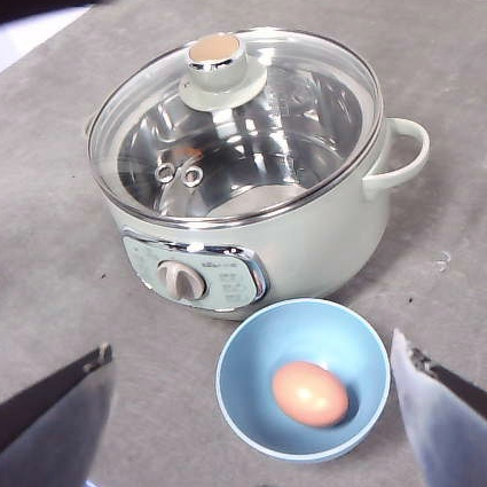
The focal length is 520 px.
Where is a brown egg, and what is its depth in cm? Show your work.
Location: (311, 394)
Edge pixels: (274, 377), (345, 412)
Span in the image = sqrt((345 - 274)^2 + (412 - 377)^2) = 79 px
Actual span ≈ 5.6 cm
Depth = focal length * actual span / span in the image = 520 * 5.6 / 79 = 36.9 cm
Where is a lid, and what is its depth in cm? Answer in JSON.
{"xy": [244, 123], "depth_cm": 50.0}
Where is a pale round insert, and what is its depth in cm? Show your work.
Location: (217, 47)
Edge pixels: (190, 50), (239, 44)
Span in the image = sqrt((239 - 190)^2 + (50 - 44)^2) = 49 px
Actual span ≈ 3.7 cm
Depth = focal length * actual span / span in the image = 520 * 3.7 / 49 = 39.3 cm
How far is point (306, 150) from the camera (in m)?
0.505
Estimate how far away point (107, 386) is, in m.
0.121
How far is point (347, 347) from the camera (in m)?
0.392
